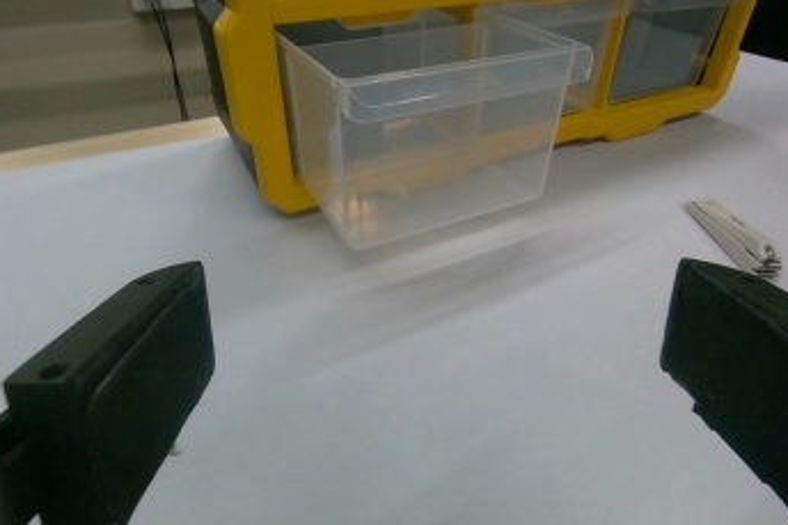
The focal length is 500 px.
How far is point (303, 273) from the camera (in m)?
0.254
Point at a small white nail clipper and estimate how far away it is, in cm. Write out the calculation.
Pixel: (736, 237)
Endpoints: (698, 199), (775, 275)
Apparent size = √((775 - 698)² + (275 - 199)²) = 108 px
Real size ≈ 6.3 cm
Distance from the camera = focal length × real size / apparent size = 500 × 6.3 / 108 = 29.2 cm
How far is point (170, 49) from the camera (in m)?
1.268
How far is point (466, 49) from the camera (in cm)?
28.0
